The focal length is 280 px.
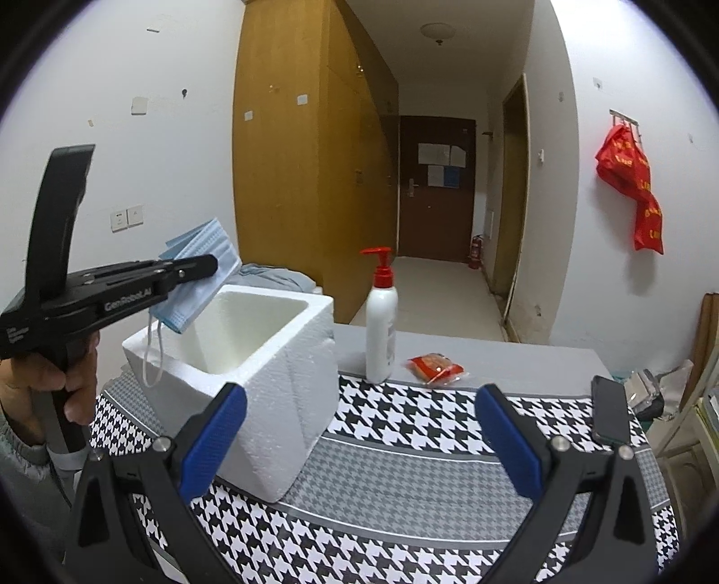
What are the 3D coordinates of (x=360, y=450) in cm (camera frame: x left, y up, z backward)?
(-0.1, -17.2, -29.6)

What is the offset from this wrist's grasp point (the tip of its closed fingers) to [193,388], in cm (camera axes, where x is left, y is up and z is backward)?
(11.7, -2.1, -3.1)

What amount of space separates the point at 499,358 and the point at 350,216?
1613 mm

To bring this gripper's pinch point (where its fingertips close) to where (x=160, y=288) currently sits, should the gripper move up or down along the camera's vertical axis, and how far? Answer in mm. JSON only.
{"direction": "up", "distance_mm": 47}

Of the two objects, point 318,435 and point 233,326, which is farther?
point 233,326

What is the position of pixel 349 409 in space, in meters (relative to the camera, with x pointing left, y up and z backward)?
(0.014, -0.143, -0.359)

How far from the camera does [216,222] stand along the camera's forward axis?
0.670 ft

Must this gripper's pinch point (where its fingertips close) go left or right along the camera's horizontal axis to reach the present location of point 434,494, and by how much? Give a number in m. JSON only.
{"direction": "right", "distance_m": 0.078}

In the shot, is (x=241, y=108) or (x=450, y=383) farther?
(x=241, y=108)

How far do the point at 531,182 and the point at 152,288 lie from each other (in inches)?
81.44

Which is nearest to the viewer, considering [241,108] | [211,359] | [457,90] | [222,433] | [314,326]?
[222,433]

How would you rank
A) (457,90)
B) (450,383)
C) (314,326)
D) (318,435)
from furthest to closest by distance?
1. (457,90)
2. (450,383)
3. (318,435)
4. (314,326)

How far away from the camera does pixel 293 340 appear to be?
226mm

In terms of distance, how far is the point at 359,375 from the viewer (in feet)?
1.404

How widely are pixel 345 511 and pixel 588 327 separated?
1.481 meters

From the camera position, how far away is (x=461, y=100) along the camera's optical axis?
2.754 m

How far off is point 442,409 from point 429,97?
3.985 meters

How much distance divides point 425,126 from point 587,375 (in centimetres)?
374.2

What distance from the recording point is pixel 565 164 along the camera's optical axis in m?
0.954

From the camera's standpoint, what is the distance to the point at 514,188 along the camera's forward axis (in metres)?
2.163

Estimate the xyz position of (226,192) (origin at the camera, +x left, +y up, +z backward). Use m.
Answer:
(0.798, 0.682, -1.411)

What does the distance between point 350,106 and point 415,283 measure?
1.938 m

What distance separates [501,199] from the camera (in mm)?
2354

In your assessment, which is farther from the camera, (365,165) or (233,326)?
(365,165)

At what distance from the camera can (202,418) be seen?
3.16 inches

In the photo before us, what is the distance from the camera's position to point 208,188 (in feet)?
4.142

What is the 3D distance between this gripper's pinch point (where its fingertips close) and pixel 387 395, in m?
0.275
